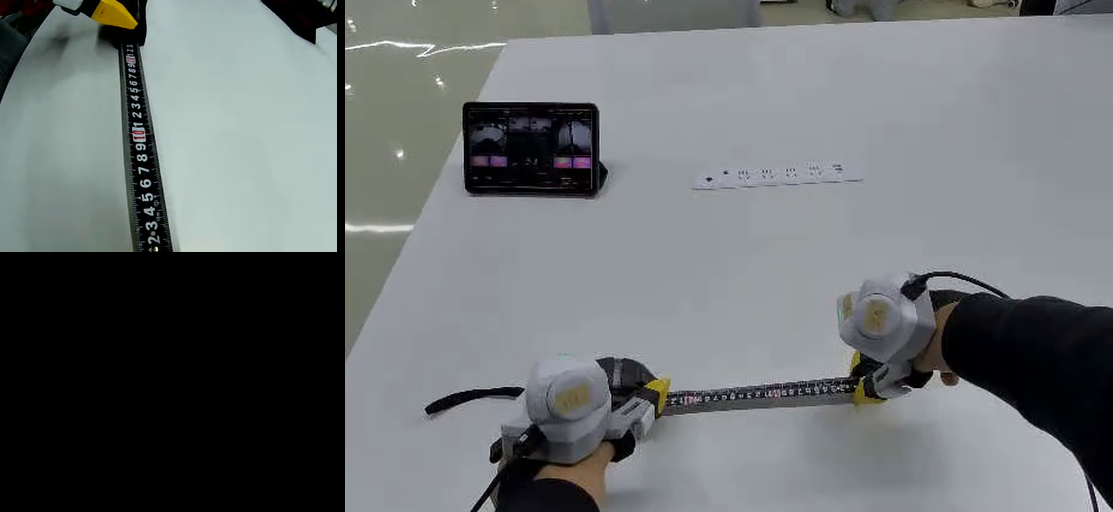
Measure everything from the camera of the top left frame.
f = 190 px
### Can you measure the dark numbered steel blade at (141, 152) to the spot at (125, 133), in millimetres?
About 24 millimetres

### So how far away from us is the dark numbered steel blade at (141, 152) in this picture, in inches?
About 5.1 inches

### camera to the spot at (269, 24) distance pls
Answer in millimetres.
About 315 millimetres

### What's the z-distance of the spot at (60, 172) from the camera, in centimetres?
About 13.6 centimetres

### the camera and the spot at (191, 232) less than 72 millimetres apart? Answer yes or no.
No

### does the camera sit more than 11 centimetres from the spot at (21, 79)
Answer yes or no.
Yes

